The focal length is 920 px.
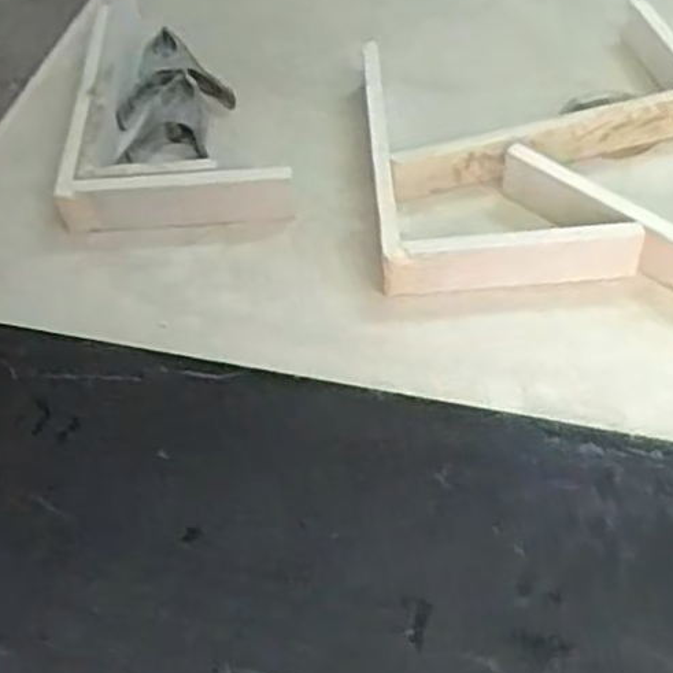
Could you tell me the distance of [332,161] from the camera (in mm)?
971

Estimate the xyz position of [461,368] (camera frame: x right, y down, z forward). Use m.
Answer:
(0.101, 0.026, 0.745)

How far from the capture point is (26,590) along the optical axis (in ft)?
2.118

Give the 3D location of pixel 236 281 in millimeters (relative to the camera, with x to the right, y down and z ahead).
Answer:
(-90, -49, 829)

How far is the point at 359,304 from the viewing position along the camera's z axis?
800mm

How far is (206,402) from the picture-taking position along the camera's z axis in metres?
0.744

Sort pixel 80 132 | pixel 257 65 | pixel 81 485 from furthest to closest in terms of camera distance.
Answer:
pixel 257 65 > pixel 80 132 > pixel 81 485

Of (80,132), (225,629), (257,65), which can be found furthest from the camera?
(257,65)

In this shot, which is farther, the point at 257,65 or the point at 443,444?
the point at 257,65

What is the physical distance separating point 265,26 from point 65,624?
72.1 cm

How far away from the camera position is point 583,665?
585mm

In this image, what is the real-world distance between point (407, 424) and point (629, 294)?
0.750ft

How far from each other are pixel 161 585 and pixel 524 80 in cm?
65.3

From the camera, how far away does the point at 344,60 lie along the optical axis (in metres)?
1.032

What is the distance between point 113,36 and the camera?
1.021 meters

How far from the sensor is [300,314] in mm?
797

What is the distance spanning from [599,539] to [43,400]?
448 millimetres

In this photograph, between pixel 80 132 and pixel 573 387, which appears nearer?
pixel 573 387

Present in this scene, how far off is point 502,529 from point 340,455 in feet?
0.440

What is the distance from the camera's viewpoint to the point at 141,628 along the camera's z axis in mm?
618

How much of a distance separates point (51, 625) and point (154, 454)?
0.147m

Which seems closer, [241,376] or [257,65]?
[241,376]

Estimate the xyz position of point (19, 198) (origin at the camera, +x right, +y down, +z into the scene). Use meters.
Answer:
(-0.314, -0.137, 0.922)
